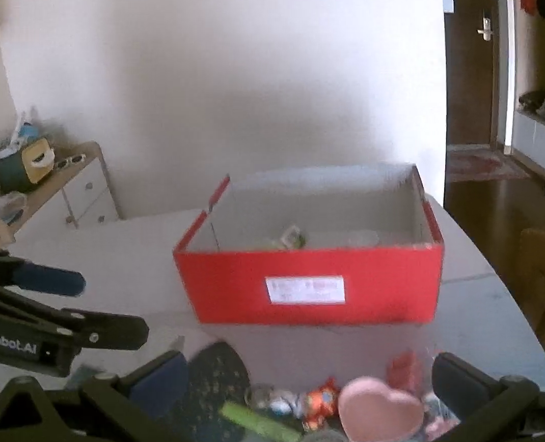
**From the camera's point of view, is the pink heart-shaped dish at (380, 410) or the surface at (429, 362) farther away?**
surface at (429, 362)

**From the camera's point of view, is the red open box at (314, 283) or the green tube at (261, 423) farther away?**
red open box

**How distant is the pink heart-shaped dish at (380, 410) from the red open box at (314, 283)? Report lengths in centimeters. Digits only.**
13.7

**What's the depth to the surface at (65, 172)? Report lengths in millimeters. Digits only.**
1113

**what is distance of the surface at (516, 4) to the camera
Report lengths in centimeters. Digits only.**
195.1

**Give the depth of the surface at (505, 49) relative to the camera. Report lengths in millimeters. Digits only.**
2183

